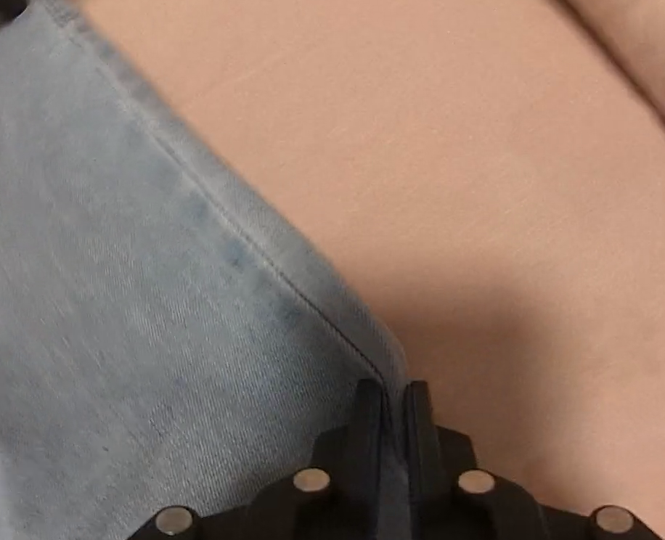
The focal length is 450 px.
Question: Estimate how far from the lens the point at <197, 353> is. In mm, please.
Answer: 129

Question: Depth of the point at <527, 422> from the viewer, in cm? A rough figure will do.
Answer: 15

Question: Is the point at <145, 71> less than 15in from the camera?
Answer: Yes

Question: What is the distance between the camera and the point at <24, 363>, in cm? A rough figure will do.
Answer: 13

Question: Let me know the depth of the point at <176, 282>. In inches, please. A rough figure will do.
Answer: 5

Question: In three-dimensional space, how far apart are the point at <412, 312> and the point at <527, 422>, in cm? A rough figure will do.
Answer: 6

